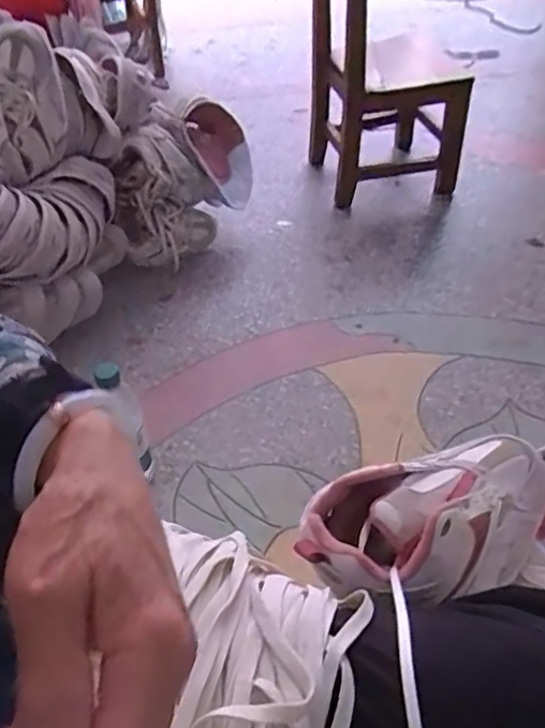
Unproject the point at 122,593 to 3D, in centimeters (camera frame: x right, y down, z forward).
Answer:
(-4.9, 7.5, 19.1)

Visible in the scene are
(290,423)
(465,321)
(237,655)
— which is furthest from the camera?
(465,321)

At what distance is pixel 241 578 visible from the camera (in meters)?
0.347

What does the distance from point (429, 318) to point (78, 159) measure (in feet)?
2.259

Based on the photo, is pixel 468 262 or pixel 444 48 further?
pixel 444 48

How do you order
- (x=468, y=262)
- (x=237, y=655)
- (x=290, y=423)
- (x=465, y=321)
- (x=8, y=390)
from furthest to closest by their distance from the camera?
1. (x=468, y=262)
2. (x=465, y=321)
3. (x=290, y=423)
4. (x=237, y=655)
5. (x=8, y=390)

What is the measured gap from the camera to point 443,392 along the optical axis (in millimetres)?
1016

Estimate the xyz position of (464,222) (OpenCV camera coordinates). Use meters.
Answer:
(0.420, -0.307, 1.393)

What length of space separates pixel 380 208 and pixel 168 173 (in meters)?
0.514

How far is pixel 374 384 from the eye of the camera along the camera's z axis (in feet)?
3.447

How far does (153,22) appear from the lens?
6.754 ft

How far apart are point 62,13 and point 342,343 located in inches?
48.89

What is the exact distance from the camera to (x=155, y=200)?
3.955 ft

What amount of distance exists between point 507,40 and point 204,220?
1.514m

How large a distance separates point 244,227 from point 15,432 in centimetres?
116.6

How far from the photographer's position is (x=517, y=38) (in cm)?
215.0

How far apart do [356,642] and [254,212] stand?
122.3 centimetres

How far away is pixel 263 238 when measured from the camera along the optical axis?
4.580 ft

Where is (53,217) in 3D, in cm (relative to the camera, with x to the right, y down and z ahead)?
(-35.8, -23.6, 99.3)

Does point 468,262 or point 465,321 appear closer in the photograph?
point 465,321

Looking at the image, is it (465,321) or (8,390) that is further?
(465,321)

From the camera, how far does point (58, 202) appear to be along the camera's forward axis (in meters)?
1.012

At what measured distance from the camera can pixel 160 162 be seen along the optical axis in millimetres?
1172
